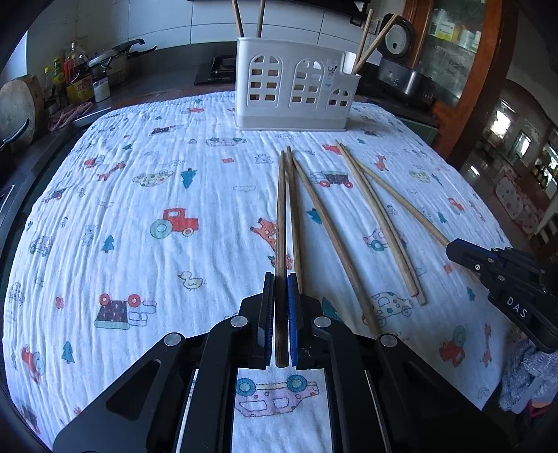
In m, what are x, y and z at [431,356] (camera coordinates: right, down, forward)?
(0.124, 0.109, 0.120)

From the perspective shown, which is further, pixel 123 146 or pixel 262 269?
pixel 123 146

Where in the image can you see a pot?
[118,62]

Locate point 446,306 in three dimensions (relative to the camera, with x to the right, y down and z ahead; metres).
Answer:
(0.160, 0.078, 0.151)

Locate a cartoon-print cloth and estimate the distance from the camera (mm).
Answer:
[140, 216], 174 mm

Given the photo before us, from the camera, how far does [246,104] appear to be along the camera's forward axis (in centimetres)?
27.2

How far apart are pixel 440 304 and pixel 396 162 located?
0.232 m

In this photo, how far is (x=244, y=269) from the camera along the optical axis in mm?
158

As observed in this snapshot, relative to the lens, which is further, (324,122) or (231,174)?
(324,122)

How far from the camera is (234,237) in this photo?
0.175m

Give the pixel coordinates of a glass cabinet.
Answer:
(464,42)

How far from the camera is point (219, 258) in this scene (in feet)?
0.526

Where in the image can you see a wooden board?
(17, 105)

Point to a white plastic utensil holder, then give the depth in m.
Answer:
(293, 94), 0.271 m

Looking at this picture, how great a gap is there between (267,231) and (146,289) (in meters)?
0.111

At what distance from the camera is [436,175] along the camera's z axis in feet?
1.012

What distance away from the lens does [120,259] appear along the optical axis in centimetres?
14.3

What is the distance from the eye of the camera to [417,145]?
0.396 meters

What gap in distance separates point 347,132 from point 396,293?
0.961 feet

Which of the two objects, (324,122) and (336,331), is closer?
(336,331)

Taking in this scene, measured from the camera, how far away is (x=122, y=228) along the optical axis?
16.2 centimetres

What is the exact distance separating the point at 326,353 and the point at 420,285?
14.9 cm
